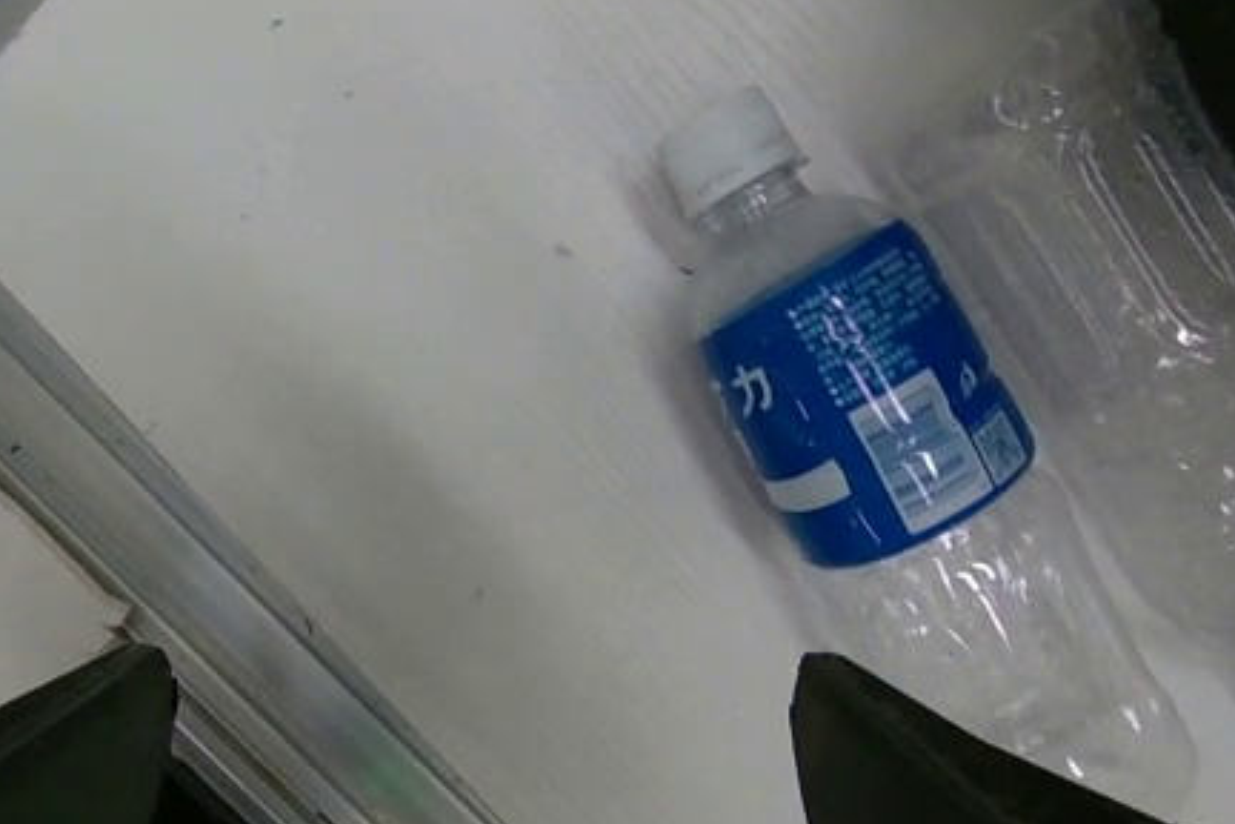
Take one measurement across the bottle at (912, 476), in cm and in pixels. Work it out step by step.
Physical size: about 6.2 cm
Edge pixels: (795, 538), (1023, 418)
Size in pixels = sqrt((1023 - 795)^2 + (538 - 418)^2) = 258 px
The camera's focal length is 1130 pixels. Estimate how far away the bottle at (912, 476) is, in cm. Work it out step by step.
Depth = focal length * physical size / size in pixels = 1130 * 6.2 / 258 = 27.2 cm
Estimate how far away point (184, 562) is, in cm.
36.3
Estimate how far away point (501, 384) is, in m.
0.330
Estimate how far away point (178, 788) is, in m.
0.373
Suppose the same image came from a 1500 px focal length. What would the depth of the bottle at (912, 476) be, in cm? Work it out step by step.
Depth = focal length * physical size / size in pixels = 1500 * 6.2 / 258 = 36.0 cm
